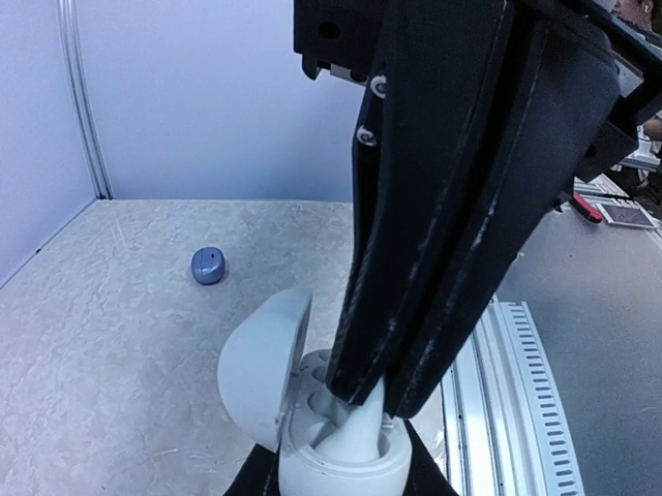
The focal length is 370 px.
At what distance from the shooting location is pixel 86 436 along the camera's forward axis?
0.902 feet

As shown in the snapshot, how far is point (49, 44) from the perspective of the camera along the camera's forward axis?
52.3 cm

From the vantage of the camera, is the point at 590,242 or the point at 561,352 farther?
the point at 590,242

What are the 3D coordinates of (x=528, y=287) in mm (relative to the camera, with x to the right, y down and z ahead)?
(269, 54, 451)

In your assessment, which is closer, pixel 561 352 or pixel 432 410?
pixel 432 410

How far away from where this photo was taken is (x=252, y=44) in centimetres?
58.9

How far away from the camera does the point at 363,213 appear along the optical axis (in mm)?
91

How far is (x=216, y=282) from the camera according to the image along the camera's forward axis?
48.1 centimetres

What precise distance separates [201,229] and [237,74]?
302mm

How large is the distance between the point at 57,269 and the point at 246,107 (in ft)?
1.515

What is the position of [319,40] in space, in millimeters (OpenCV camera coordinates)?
(-4, -58, 90)

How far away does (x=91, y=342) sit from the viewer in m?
0.381

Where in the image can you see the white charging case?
[341, 467]

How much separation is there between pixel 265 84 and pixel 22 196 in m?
0.538

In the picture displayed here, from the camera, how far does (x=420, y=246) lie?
0.051 metres

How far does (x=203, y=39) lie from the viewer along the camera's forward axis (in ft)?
1.928

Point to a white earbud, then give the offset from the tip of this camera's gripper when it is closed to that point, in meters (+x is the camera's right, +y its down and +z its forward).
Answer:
(363,434), offset (0.005, -0.015, -0.030)

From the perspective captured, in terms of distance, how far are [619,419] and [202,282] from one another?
534 mm

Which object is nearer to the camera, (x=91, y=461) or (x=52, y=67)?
(x=91, y=461)

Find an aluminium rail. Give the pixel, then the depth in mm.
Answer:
[506, 393], 320 mm
